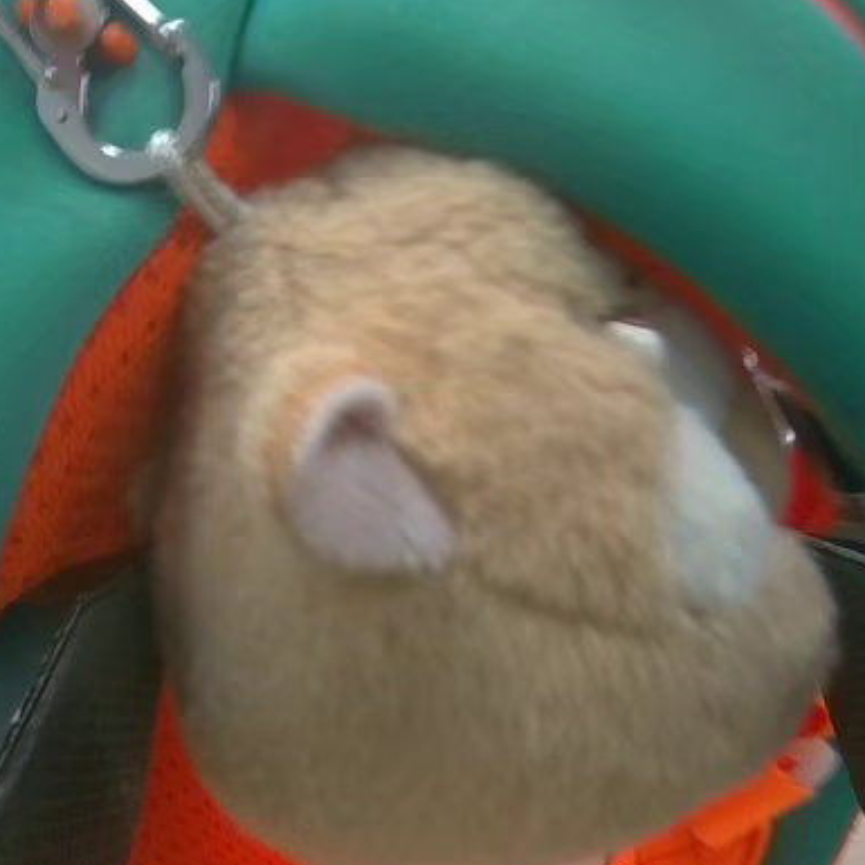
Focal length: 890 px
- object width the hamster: 2.1 inches.
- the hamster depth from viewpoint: 2.8 inches.
